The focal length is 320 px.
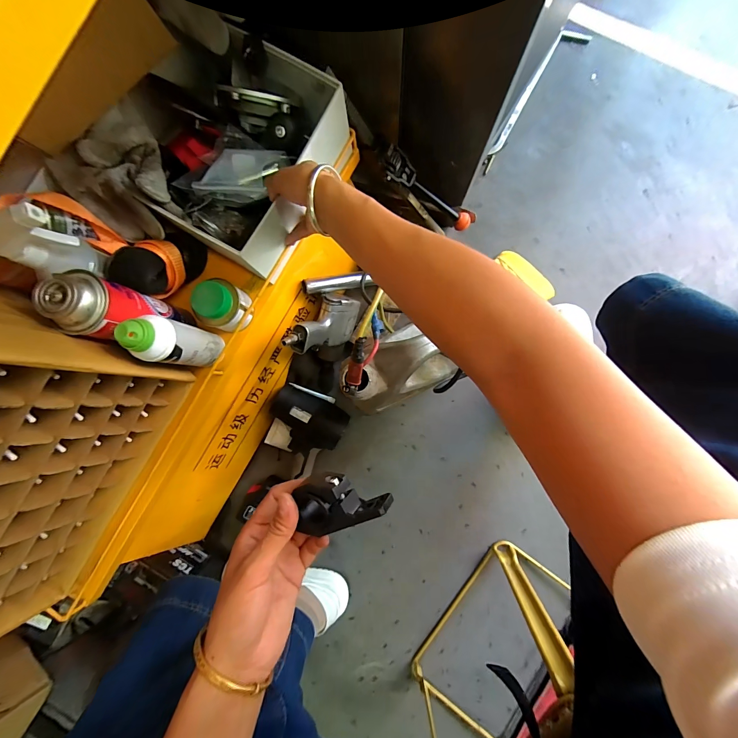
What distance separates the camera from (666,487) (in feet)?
0.376

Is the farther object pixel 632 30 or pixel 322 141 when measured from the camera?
pixel 632 30

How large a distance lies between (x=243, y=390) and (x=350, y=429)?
9.45 inches

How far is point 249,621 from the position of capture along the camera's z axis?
0.209m

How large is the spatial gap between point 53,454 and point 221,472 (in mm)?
334

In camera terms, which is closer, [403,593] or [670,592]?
[670,592]

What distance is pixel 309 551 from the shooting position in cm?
28.0

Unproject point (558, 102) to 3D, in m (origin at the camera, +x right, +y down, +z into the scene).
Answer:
(0.428, -0.604, 0.714)

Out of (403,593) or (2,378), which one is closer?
(2,378)

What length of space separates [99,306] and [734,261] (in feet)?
3.661

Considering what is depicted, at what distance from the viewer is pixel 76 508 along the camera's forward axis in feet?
1.309

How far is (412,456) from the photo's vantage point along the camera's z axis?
0.699 metres

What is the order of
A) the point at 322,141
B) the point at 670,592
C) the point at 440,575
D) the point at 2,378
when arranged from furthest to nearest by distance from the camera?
the point at 440,575, the point at 322,141, the point at 2,378, the point at 670,592

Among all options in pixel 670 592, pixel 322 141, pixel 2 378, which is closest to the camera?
pixel 670 592

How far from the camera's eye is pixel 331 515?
0.228 meters

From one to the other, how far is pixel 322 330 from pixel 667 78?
0.967m

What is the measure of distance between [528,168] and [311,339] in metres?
0.626

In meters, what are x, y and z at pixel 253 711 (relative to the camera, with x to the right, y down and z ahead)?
(-0.079, 0.233, 0.215)

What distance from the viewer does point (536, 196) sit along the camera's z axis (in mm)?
703

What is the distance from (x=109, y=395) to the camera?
1.181 feet

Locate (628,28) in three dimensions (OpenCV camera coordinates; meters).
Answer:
(0.593, -0.777, 0.720)

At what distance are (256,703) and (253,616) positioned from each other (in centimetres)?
6.4

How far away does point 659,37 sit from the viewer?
0.727 meters
